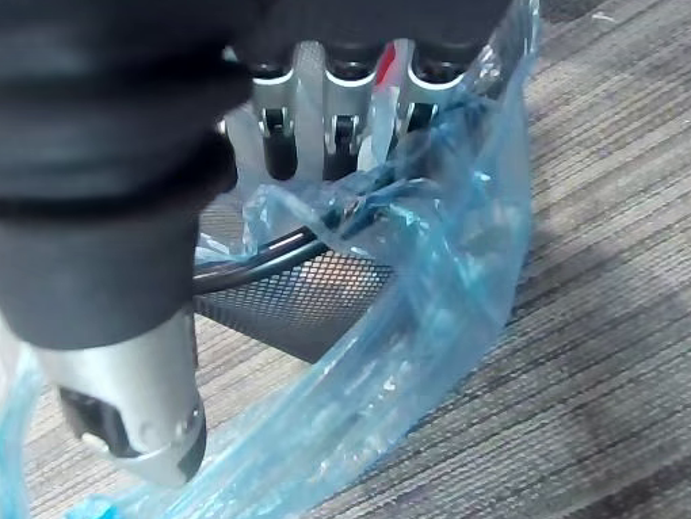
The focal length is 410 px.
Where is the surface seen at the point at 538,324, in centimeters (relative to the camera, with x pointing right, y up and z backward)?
(13.8, -4.7, -31.4)

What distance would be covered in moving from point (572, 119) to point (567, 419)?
0.26 meters

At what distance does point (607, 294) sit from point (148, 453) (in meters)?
0.32

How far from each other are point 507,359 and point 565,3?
0.38m

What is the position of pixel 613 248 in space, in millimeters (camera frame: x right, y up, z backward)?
(196, 8, -327)

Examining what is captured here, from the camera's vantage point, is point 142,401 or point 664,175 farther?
point 664,175

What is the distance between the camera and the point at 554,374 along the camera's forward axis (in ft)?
0.97

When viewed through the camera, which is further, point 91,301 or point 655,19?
point 655,19

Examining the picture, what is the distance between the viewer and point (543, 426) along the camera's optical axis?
28.2cm

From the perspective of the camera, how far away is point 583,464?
26.9 cm

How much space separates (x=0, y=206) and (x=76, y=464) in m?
0.43

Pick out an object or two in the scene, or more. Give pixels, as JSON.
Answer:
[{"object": "small bin", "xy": [313, 292]}]

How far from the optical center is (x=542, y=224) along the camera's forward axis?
0.35m

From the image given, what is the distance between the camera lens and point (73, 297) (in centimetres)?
5.2

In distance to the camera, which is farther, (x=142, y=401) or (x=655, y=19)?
(x=655, y=19)

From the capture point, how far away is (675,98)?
37.2 cm

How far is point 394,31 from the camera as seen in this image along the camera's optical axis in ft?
0.22

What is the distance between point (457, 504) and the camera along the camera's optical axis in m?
0.27
